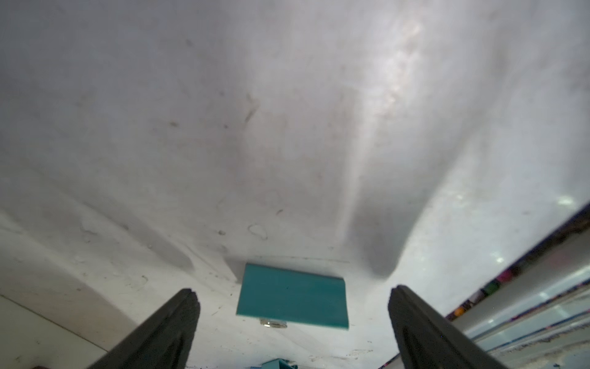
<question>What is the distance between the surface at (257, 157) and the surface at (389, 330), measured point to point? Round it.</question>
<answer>Approx. 17 cm.</answer>
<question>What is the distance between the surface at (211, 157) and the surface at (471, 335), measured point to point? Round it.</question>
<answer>Approx. 22 cm.</answer>
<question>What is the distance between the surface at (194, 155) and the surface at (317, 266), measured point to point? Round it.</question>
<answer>Approx. 7 cm.</answer>
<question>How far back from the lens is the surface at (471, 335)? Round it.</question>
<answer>Approx. 16 cm.</answer>
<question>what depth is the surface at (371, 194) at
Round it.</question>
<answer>Approx. 7 cm.</answer>
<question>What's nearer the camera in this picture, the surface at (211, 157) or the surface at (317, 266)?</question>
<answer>The surface at (211, 157).</answer>
